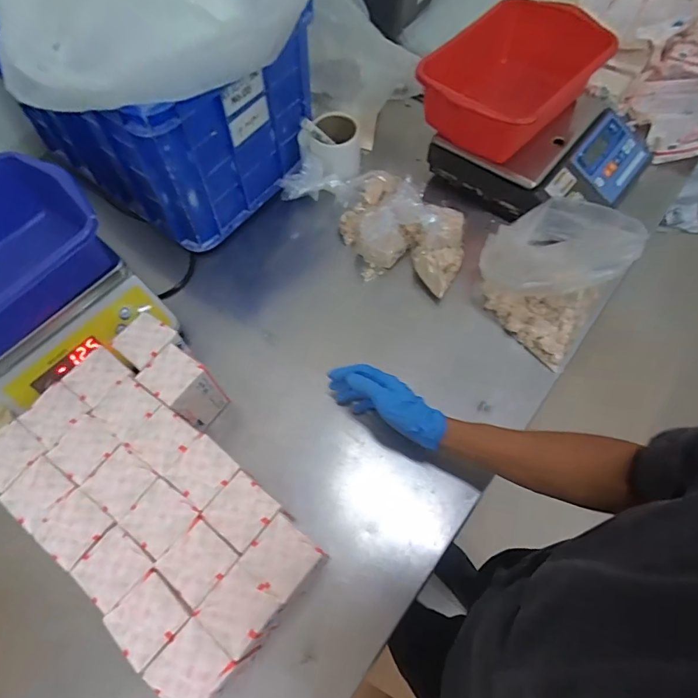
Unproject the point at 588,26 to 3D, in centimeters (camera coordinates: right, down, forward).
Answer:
(42.5, -56.9, 84.2)

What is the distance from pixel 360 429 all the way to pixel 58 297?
18.38 inches

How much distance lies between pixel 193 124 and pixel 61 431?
0.44 metres

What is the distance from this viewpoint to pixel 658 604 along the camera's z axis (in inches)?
10.11

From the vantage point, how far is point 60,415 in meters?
0.53

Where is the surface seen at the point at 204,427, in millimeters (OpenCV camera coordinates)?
(-214, 118, 633)

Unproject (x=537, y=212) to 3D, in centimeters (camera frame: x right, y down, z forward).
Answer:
(29.5, -21.1, 71.9)

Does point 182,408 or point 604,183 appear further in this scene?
point 604,183

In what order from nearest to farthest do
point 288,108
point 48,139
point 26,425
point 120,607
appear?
point 120,607 → point 26,425 → point 288,108 → point 48,139

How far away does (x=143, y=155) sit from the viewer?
25.65 inches

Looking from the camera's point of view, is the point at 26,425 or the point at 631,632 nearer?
the point at 631,632

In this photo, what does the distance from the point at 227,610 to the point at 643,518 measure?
1.264ft

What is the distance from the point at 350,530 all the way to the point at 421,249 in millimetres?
460

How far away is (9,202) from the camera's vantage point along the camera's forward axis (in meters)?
0.61

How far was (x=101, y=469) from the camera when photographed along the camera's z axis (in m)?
0.50

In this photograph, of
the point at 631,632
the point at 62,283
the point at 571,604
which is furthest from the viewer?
the point at 62,283

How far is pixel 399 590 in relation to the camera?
0.54 meters

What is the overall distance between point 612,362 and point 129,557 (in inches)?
89.78

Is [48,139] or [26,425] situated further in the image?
[48,139]

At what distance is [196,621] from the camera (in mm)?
420

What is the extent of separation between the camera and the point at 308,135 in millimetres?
810

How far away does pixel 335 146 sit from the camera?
822mm

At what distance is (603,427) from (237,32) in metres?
2.24
